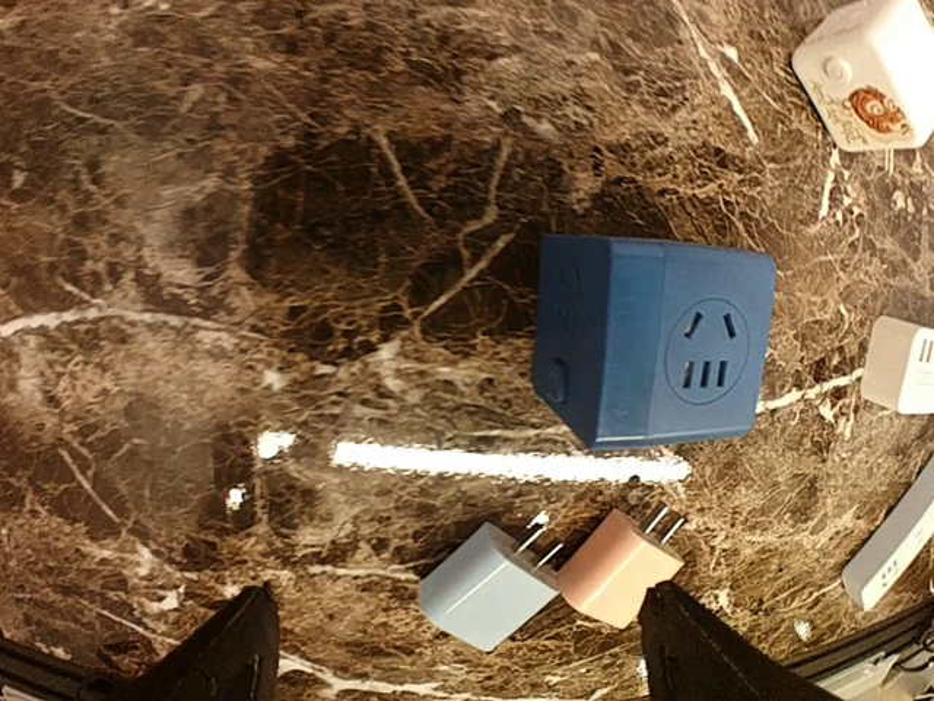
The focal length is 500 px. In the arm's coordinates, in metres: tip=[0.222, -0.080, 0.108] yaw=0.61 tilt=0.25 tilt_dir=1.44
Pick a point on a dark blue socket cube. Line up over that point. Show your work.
Dark blue socket cube: at (653, 335)
Going straight down, the gripper lands at: (418, 437)
Gap right in the picture ≈ 0.058 m
Gap up in the picture ≈ 0.048 m
Picture right, in the arm's axes = (cos(yaw), sin(yaw)) = (cos(0.61), sin(0.61)) = (0.820, 0.573)
Picture up, in the arm's axes = (-sin(yaw), cos(yaw)) = (-0.573, 0.820)
Move = gap right * picture right + gap up * picture up = 0.058 * (0.820, 0.573) + 0.048 * (-0.573, 0.820) = (0.020, 0.073) m
New position = tip + move = (0.222, -0.080) + (0.020, 0.073) = (0.242, -0.007) m
Distance to move = sqrt(0.020^2 + 0.073^2) = 0.076 m
Lined up to begin with (within 0.02 m)? 0.076 >= 0.02, so no
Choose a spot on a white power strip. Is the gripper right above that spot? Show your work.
White power strip: at (864, 584)
Going straight down, the gripper lands at: (418, 437)
Gap right in the picture ≈ 0.293 m
Gap up in the picture ≈ -0.141 m
Picture right, in the arm's axes = (cos(yaw), sin(yaw)) = (cos(0.61), sin(0.61)) = (0.820, 0.573)
Picture up, in the arm's axes = (-sin(yaw), cos(yaw)) = (-0.573, 0.820)
Move = gap right * picture right + gap up * picture up = 0.293 * (0.820, 0.573) + (-0.141) * (-0.573, 0.820) = (0.321, 0.052) m
New position = tip + move = (0.222, -0.080) + (0.321, 0.052) = (0.543, -0.028) m
Distance to move = sqrt(0.321^2 + 0.052^2) = 0.325 m
Lined up (within 0.02 m)? 0.325 >= 0.02, so no
